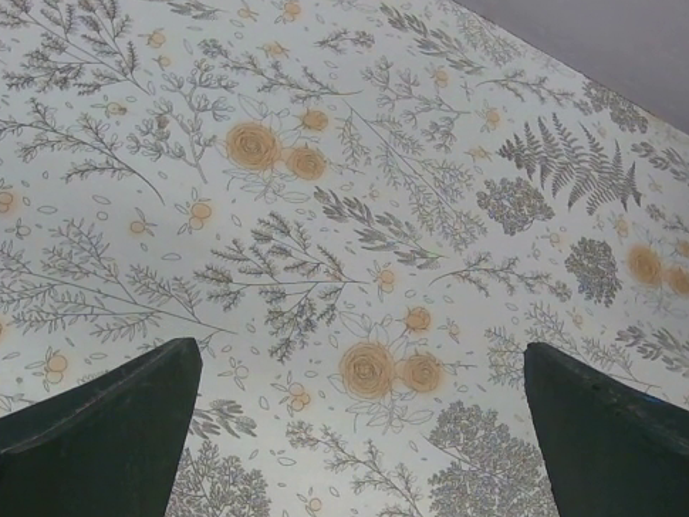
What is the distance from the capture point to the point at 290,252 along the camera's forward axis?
394mm

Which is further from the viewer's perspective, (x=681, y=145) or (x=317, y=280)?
(x=681, y=145)

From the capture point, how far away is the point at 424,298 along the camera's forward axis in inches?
16.23

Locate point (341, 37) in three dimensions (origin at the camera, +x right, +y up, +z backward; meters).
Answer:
(-0.002, 0.185, -0.477)

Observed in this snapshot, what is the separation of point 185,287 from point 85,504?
28.0cm

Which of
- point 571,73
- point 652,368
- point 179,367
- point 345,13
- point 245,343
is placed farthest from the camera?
point 571,73

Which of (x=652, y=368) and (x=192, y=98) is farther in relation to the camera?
(x=652, y=368)

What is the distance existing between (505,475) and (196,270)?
0.26m

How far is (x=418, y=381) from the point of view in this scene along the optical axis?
0.39 m

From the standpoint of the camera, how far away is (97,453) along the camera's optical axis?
0.310 feet

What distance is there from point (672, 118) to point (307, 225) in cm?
42.9

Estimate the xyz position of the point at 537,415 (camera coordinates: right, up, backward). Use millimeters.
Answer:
(49, -40, -137)

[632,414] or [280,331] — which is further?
[280,331]

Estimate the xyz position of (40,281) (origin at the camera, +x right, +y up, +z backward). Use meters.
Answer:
(-0.182, -0.014, -0.339)

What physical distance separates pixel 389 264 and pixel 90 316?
0.20m

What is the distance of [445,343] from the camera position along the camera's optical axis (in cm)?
40.5

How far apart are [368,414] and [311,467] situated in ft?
0.17

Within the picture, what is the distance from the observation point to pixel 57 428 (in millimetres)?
86

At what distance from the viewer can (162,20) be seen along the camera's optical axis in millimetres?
431

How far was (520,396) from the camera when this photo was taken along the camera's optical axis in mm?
408

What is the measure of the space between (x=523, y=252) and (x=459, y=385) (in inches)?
5.16

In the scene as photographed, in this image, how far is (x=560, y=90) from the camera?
538 millimetres

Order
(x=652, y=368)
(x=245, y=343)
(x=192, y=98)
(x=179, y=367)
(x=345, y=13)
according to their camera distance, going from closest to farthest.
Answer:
(x=179, y=367)
(x=245, y=343)
(x=192, y=98)
(x=652, y=368)
(x=345, y=13)
